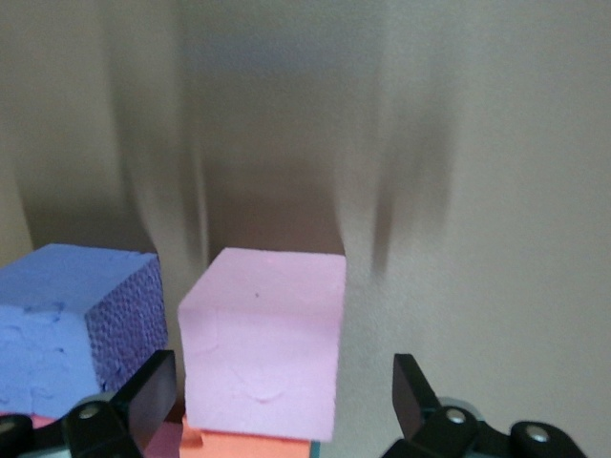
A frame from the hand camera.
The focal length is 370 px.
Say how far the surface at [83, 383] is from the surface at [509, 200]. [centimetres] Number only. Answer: 20.4
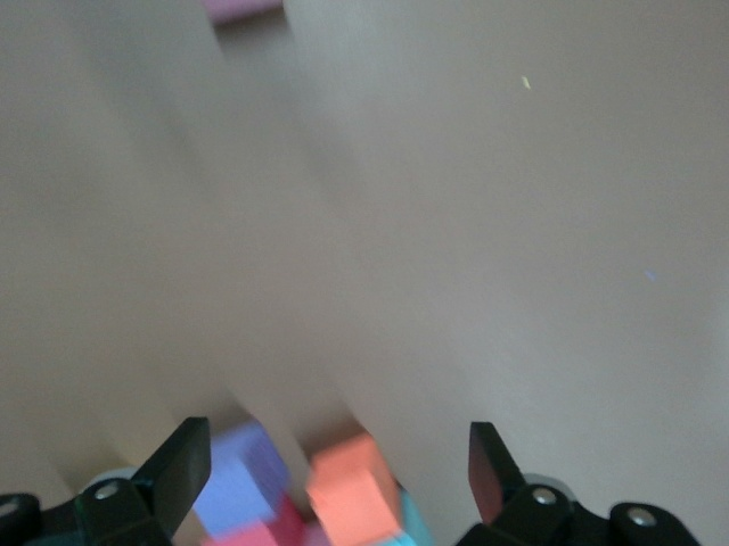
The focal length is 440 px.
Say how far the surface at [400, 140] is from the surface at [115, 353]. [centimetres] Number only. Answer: 32.1
